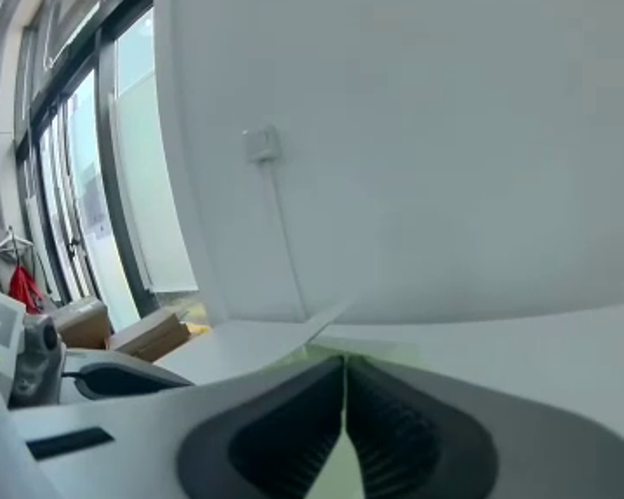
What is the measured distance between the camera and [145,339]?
77.5 centimetres

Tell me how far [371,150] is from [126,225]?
5.400ft

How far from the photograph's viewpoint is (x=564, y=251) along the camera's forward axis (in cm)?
44.1

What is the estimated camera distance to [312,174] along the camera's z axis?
25.40 inches

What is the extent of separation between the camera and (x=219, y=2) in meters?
0.620

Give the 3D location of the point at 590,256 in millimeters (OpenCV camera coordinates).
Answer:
(648, 31, 415)

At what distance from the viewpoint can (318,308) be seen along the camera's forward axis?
0.734 m

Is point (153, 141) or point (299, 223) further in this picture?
point (153, 141)

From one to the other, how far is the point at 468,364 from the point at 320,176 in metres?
0.521

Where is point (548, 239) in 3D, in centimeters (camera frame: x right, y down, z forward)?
(53.3, -1.4, 45.2)

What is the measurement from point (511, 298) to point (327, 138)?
1.962 feet

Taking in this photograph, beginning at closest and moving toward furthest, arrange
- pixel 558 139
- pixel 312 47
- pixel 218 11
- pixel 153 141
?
pixel 558 139 < pixel 312 47 < pixel 218 11 < pixel 153 141

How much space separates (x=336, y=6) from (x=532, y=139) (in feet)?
1.917

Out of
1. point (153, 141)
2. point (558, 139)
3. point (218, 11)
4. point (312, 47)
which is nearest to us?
point (558, 139)

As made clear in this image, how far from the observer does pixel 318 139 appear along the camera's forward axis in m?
0.615

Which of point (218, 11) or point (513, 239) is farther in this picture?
point (218, 11)

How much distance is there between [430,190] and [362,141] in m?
0.196

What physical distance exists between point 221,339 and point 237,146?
553mm

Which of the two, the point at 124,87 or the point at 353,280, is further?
the point at 124,87

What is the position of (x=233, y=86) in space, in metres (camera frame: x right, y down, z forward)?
(-0.239, -0.466, 0.671)

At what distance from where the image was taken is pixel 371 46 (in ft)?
1.655

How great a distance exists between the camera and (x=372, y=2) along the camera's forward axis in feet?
1.542

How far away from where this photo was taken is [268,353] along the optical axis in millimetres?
611
